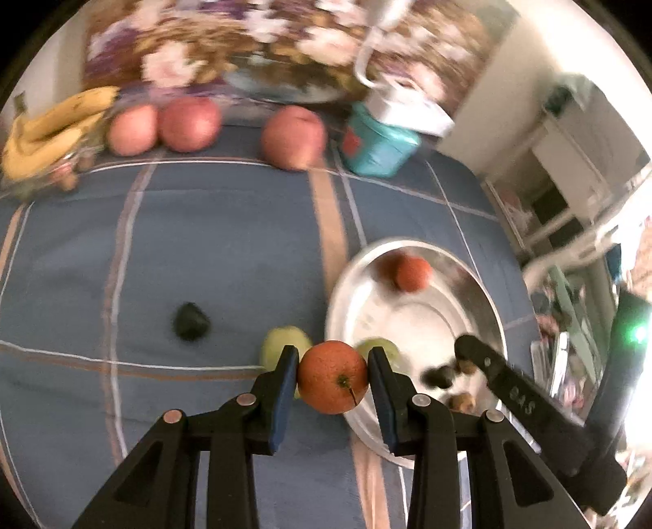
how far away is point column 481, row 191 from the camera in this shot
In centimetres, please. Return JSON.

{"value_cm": 46}

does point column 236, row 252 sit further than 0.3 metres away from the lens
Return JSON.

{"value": false}

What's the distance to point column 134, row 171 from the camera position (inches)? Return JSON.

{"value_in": 8}

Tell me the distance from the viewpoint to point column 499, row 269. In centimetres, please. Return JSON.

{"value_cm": 36}

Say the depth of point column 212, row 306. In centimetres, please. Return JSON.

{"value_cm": 18}

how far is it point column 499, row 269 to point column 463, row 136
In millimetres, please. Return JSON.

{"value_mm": 305}

